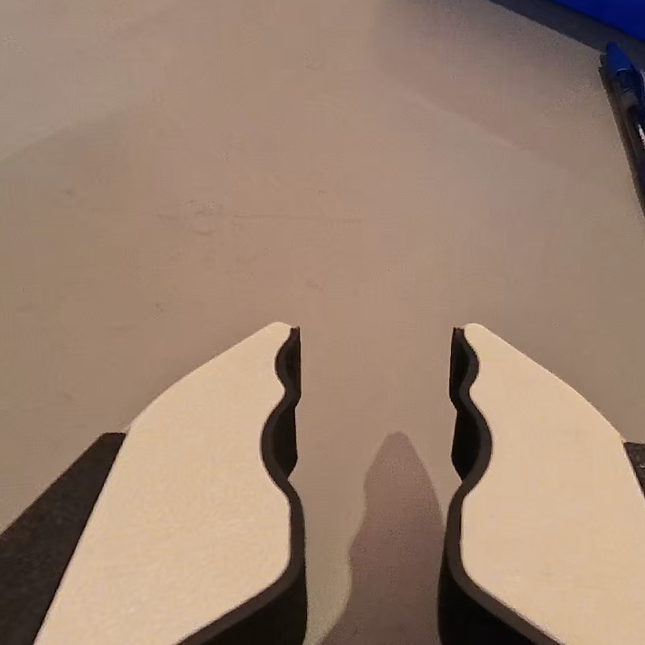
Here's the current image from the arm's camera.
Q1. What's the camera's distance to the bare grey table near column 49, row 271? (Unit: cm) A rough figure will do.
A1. Roughly 22 cm.

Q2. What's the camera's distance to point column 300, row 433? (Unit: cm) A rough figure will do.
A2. Roughly 18 cm.

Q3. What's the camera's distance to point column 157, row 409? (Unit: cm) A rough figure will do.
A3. Roughly 10 cm.

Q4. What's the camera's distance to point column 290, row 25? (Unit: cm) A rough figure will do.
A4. Roughly 32 cm.

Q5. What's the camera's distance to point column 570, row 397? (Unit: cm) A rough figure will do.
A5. Roughly 10 cm.

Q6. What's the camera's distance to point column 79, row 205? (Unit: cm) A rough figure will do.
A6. Roughly 24 cm.

